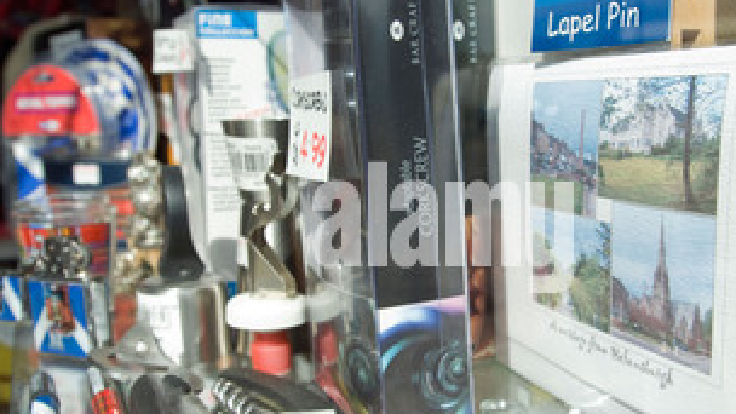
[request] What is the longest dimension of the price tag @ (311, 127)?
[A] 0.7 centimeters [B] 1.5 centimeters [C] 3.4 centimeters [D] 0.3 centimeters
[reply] C
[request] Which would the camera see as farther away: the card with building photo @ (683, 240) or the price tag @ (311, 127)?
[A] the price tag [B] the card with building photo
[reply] A
